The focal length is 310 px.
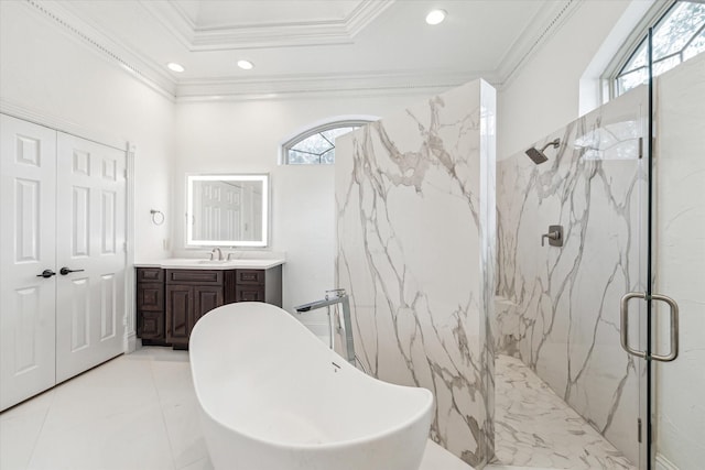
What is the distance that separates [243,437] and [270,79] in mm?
3429

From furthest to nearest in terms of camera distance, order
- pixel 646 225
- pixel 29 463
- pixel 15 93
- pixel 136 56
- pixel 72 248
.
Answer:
pixel 136 56
pixel 72 248
pixel 15 93
pixel 29 463
pixel 646 225

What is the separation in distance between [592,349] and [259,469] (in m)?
1.81

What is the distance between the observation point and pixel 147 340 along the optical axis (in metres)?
3.10

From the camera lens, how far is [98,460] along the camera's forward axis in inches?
61.1

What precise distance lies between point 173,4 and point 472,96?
8.28 ft

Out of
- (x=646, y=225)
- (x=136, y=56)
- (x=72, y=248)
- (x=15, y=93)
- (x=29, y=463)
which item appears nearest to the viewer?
(x=646, y=225)

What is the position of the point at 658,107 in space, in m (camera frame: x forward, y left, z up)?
(1.26, -1.26, 0.53)

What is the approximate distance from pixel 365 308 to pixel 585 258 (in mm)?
1336

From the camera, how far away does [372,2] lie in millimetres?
2336

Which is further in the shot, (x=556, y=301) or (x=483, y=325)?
(x=556, y=301)

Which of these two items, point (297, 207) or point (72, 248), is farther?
point (297, 207)

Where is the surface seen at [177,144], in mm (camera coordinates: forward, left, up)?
(3543, 2018, 1044)

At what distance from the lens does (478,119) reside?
4.49 ft

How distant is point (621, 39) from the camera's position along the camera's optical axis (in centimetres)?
178

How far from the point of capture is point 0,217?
1.92m

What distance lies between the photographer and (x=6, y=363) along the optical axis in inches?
76.6

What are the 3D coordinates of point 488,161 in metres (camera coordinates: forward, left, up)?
(1.42, -0.63, 0.34)

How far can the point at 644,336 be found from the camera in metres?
1.21

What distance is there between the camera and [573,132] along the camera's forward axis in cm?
189

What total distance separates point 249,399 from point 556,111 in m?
2.88

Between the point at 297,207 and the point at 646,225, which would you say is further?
the point at 297,207

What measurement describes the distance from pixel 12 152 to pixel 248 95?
2.07 m
